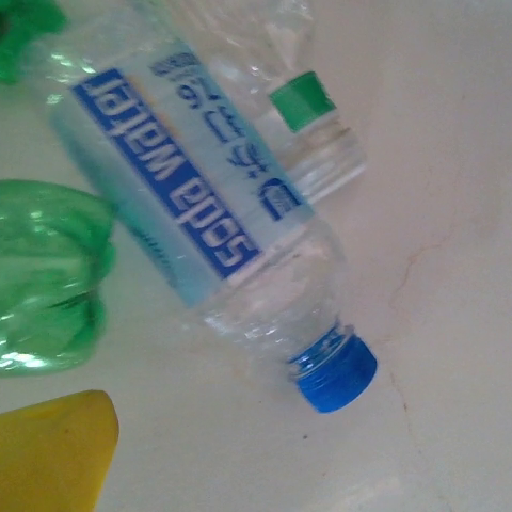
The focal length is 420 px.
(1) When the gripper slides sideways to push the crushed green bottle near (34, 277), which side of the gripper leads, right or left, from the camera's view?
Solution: left
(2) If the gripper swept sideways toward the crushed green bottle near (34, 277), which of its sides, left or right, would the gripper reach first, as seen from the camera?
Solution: right
